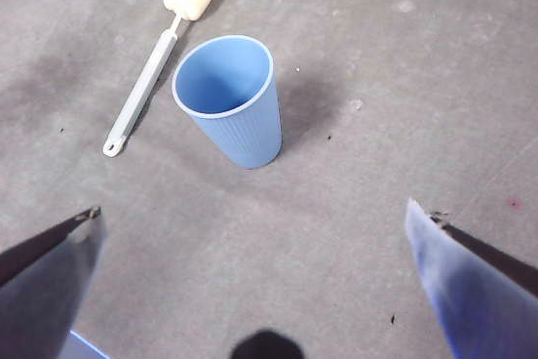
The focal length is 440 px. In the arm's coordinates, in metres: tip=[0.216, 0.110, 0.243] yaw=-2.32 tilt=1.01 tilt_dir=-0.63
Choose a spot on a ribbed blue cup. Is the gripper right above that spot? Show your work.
Ribbed blue cup: pixel (223, 82)
Going straight down, the gripper lands at: (315, 358)
Offset right in the picture ≈ -0.062 m
Offset up in the picture ≈ 0.212 m
Picture right, in the arm's axes = (cos(yaw), sin(yaw)) = (cos(-2.32), sin(-2.32)) = (-0.681, -0.732)
Picture up, in the arm's axes = (-sin(yaw), cos(yaw)) = (0.732, -0.681)
Move = offset right · picture right + offset up · picture up = -0.062 · (-0.681, -0.732) + 0.212 · (0.732, -0.681) = (0.197, -0.099) m
Goal = tip + move = (0.216, 0.110) + (0.197, -0.099) = (0.413, 0.011) m
Length of the move = √(0.197² + (-0.099)²) = 0.220 m
Lined up (within 0.02 m)? 0.220 ≥ 0.02, so no
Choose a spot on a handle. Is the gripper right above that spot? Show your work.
Handle: pixel (158, 58)
Going straight down, the gripper lands at: (315, 358)
Offset right in the picture ≈ -0.157 m
Offset up in the picture ≈ 0.313 m
Picture right, in the arm's axes = (cos(yaw), sin(yaw)) = (cos(-2.32), sin(-2.32)) = (-0.681, -0.732)
Picture up, in the arm's axes = (-sin(yaw), cos(yaw)) = (0.732, -0.681)
Move = offset right · picture right + offset up · picture up = -0.157 · (-0.681, -0.732) + 0.313 · (0.732, -0.681) = (0.336, -0.098) m
Goal = tip + move = (0.216, 0.110) + (0.336, -0.098) = (0.552, 0.012) m
Length of the move = √(0.336² + (-0.098)²) = 0.350 m
Lined up (within 0.02 m)? 0.350 ≥ 0.02, so no
